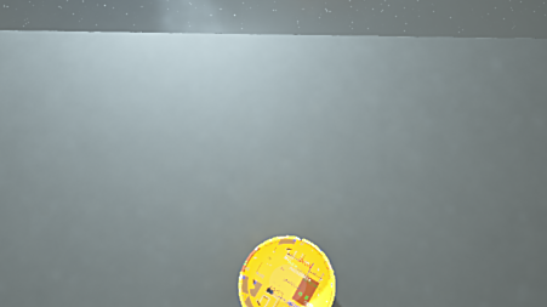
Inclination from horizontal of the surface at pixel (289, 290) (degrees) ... 0
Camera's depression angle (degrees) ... 75
